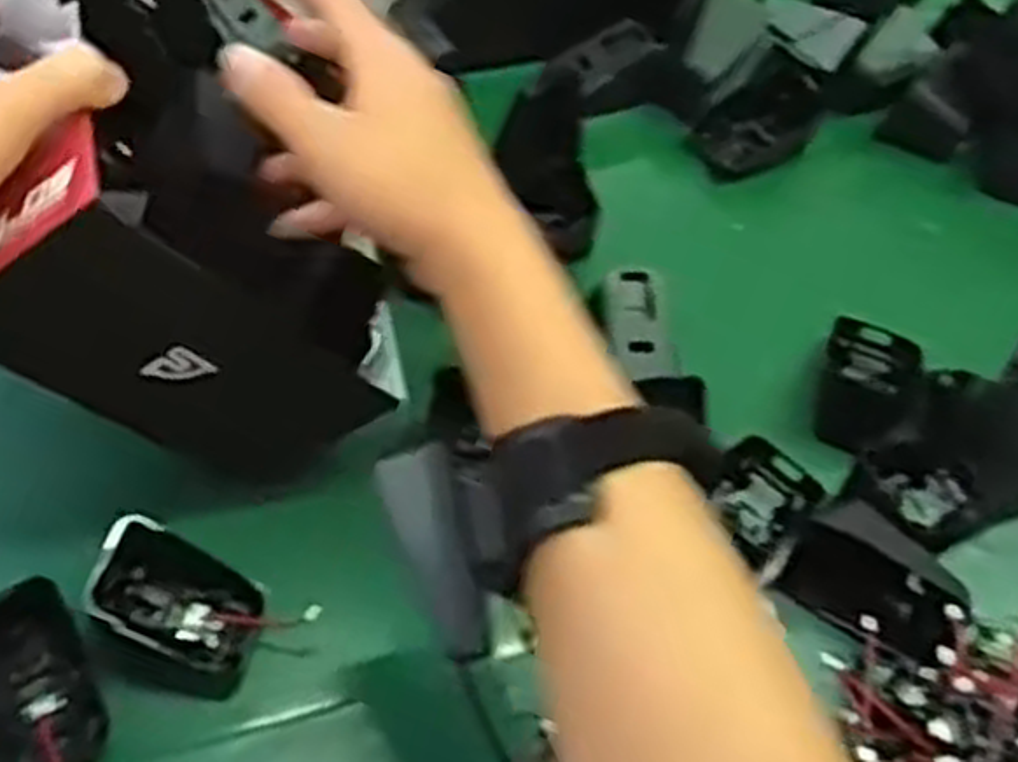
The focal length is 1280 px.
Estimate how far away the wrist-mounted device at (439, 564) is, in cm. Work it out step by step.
Edges: (410, 448), (488, 655)
Physical size ≈ 7.3 cm
Size in pixels = √((488 - 410)² + (655 - 448)²) = 221 px
Depth = focal length × physical size / size in pixels = 1280 × 7.3 / 221 = 42.3 cm
